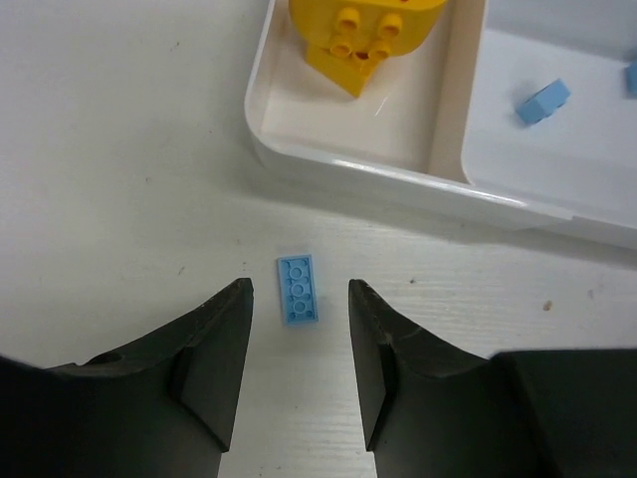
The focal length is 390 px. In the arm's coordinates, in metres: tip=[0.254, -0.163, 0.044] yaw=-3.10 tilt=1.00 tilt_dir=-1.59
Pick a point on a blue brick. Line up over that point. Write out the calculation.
Blue brick: at (295, 271)
Where the gripper would land: (302, 287)
Offset right in the image ≈ -0.003 m
Offset up in the image ≈ 0.008 m
Image right, in the arm's axes = (cos(yaw), sin(yaw)) = (cos(-3.10), sin(-3.10)) = (-0.999, -0.042)
Image up, in the arm's axes = (-sin(yaw), cos(yaw)) = (0.042, -0.999)
Move = offset right × image right + offset up × image up = -0.003 × (-0.999, -0.042) + 0.008 × (0.042, -0.999) = (0.003, -0.008) m
Goal = tip + move = (0.254, -0.163) + (0.003, -0.008) = (0.257, -0.171) m
Length of the move = √(0.003² + (-0.008)²) = 0.009 m
Already lined up (within 0.02 m)? 0.009 < 0.02, so yes
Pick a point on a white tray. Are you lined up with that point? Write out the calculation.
White tray: at (432, 138)
Where the gripper would land: (302, 287)
Offset right in the image ≈ 0.065 m
Offset up in the image ≈ 0.072 m
Image right, in the arm's axes = (cos(yaw), sin(yaw)) = (cos(-3.10), sin(-3.10)) = (-0.999, -0.042)
Image up, in the arm's axes = (-sin(yaw), cos(yaw)) = (0.042, -0.999)
Move = offset right × image right + offset up × image up = 0.065 × (-0.999, -0.042) + 0.072 × (0.042, -0.999) = (-0.062, -0.075) m
Goal = tip + move = (0.254, -0.163) + (-0.062, -0.075) = (0.192, -0.238) m
Length of the move = √((-0.062)² + (-0.075)²) = 0.097 m
Lined up (within 0.02 m)? 0.097 ≥ 0.02, so no
